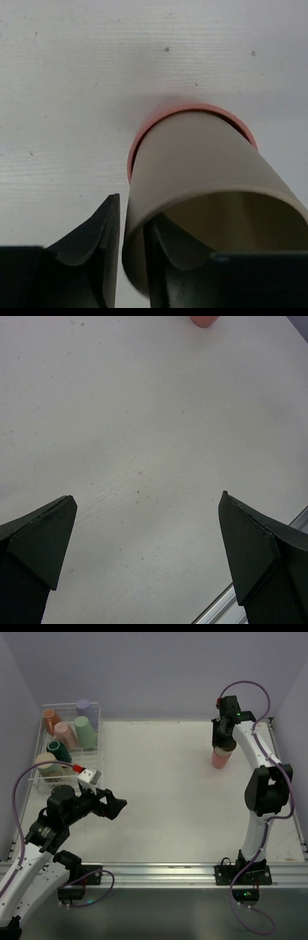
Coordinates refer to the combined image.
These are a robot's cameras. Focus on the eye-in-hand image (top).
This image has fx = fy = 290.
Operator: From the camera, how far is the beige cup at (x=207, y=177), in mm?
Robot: That's 104 millimetres.
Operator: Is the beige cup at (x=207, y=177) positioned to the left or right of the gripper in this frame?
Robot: Looks like right.
